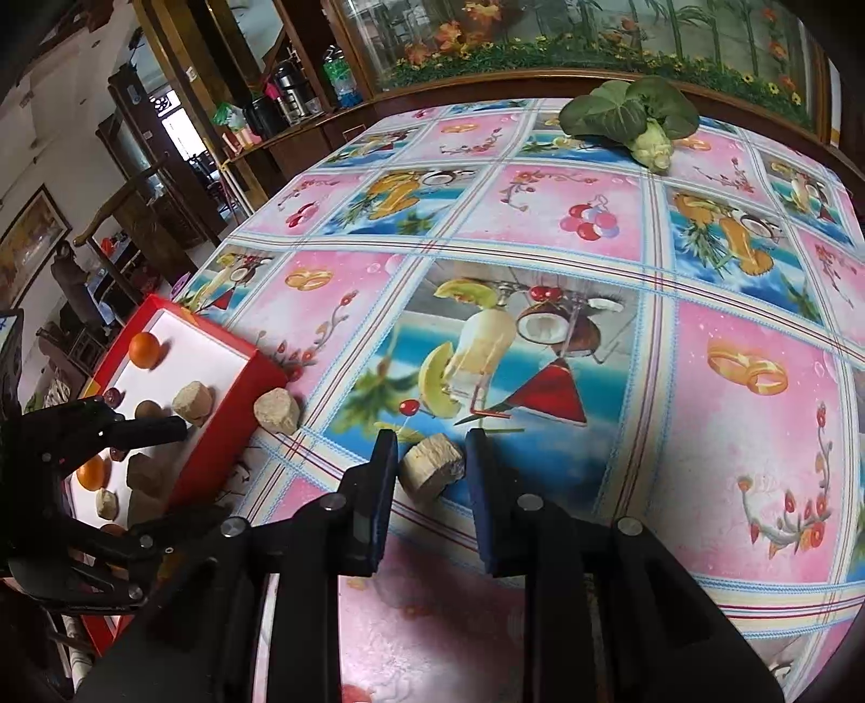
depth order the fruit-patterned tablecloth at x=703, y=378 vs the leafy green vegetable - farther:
The leafy green vegetable
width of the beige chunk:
25 mm
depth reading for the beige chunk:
110 mm
